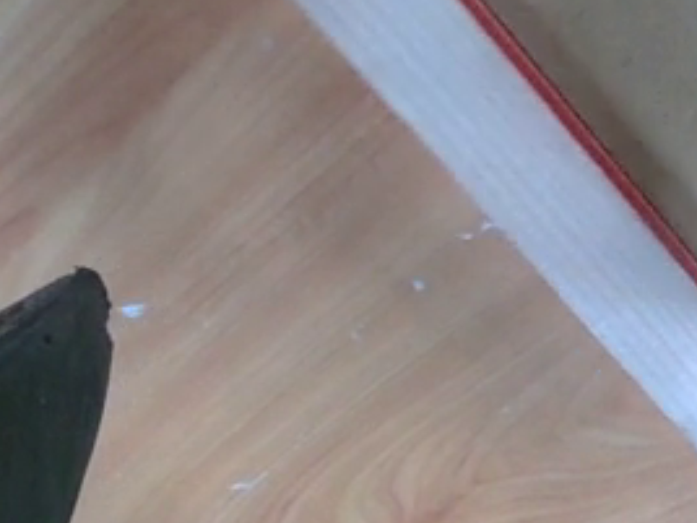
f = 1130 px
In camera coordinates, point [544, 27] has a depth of 5.9 inches.
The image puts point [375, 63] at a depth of 5.6 inches.
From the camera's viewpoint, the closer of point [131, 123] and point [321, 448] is point [131, 123].
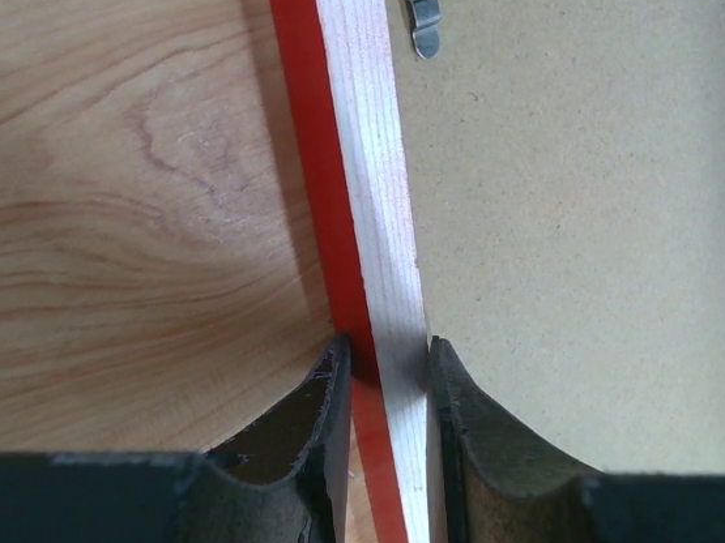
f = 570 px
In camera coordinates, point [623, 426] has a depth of 9.5 inches.
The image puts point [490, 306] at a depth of 6.7 inches.
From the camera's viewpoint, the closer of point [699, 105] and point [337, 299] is point [337, 299].
